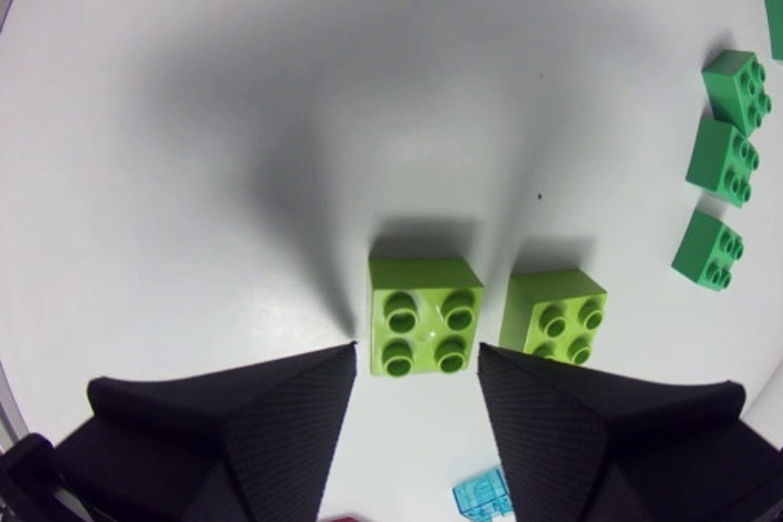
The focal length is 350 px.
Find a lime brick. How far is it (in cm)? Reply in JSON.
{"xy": [423, 315], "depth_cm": 9.5}
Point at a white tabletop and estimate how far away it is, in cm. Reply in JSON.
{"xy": [175, 155], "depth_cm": 8.0}
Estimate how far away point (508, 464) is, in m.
0.080
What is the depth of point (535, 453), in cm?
6.5
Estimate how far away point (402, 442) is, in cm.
15.1
